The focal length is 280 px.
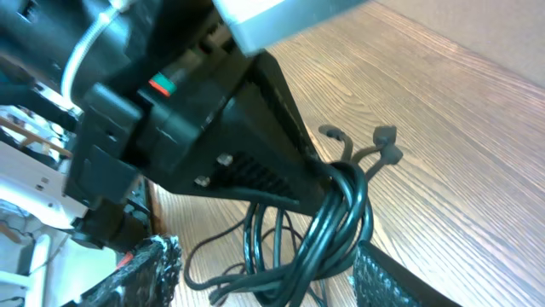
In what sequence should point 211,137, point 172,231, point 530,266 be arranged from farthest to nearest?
point 172,231 > point 530,266 > point 211,137

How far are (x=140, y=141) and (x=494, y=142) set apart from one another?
0.55 metres

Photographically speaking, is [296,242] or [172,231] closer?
[296,242]

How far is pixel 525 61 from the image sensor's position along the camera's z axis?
0.49 metres

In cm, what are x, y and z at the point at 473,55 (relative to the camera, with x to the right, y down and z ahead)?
(41.9, -20.0, 56.4)

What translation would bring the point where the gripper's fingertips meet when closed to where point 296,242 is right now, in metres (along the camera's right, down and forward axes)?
(0.043, 0.111, 0.349)

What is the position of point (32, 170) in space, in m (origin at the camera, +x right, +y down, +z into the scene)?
(-0.295, 0.023, 0.340)

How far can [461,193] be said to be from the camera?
1.362ft

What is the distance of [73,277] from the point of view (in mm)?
1347

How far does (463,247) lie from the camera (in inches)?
14.74

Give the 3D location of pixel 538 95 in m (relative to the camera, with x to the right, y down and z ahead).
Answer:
(0.463, -0.098, 0.472)

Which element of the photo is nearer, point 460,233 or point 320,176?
point 320,176

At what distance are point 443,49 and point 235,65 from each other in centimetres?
65.9

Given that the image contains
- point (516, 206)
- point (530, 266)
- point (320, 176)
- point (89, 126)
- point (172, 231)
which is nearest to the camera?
point (89, 126)

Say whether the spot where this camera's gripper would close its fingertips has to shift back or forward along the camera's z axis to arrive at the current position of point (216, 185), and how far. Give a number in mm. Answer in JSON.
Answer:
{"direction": "forward", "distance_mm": 36}

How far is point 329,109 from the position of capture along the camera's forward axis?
1.932 ft

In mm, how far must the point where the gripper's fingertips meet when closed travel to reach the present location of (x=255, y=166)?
37

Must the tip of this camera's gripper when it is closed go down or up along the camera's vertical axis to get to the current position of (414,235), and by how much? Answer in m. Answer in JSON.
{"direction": "down", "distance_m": 0.087}

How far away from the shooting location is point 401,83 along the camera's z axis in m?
0.57

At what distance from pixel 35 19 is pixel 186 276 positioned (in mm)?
447

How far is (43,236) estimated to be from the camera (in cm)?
166.9

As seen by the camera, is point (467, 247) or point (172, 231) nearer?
point (467, 247)

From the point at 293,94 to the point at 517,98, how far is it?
418 millimetres

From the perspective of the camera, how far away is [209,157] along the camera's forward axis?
4.17 inches

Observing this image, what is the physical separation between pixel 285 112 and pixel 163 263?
76mm

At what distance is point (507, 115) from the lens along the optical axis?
0.47 m

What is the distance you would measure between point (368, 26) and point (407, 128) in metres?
0.35
